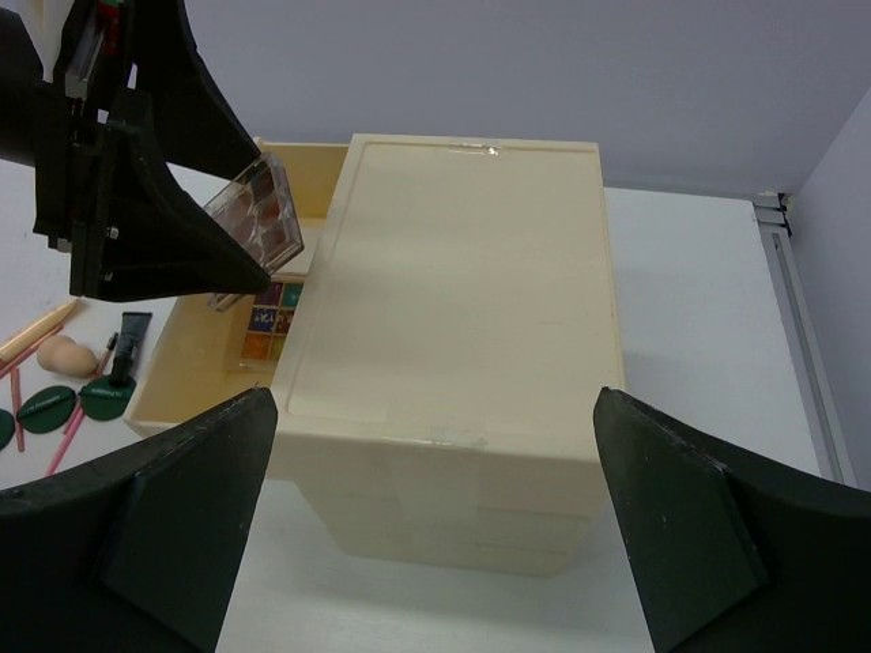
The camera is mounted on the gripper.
lateral correction for the beige drawer box near (452, 350): right
the beige drawer box near (452, 350) camera depth (cm): 26.7
